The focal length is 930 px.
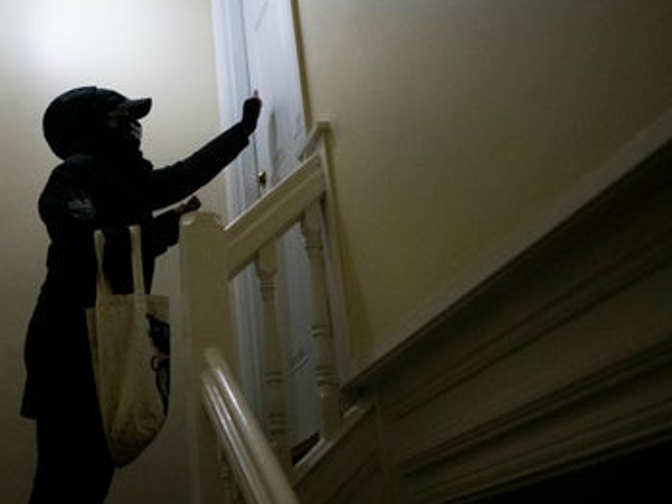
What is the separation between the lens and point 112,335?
72.6 inches

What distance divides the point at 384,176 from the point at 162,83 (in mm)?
1736

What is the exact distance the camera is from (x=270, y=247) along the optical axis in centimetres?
215

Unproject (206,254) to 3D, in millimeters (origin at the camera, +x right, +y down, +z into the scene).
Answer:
(-274, 6, 1951)

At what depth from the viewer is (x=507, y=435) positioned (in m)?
1.63

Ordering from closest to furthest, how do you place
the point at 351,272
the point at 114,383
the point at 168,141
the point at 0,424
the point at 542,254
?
the point at 542,254 < the point at 114,383 < the point at 351,272 < the point at 0,424 < the point at 168,141

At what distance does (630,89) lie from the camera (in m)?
1.34

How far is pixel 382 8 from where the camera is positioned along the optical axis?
2.17 metres

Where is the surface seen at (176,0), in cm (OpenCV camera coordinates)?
(-66, -103, 379)

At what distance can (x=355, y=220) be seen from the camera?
7.38 feet

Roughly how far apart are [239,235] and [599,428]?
0.96 meters

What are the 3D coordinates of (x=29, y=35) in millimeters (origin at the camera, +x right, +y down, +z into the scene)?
(-1172, -834, 3465)

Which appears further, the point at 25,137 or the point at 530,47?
the point at 25,137

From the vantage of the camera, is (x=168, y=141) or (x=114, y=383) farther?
(x=168, y=141)

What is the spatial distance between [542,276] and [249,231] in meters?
0.80

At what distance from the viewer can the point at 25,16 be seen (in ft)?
11.5

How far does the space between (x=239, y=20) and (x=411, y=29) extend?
6.16 feet

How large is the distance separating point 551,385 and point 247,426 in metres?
0.49

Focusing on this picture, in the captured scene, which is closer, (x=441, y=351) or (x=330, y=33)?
(x=441, y=351)

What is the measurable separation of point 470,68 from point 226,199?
6.08 feet

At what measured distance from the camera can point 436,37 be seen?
6.25 ft

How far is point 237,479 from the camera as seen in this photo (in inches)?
59.6

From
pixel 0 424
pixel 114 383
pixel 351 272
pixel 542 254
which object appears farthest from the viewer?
pixel 0 424
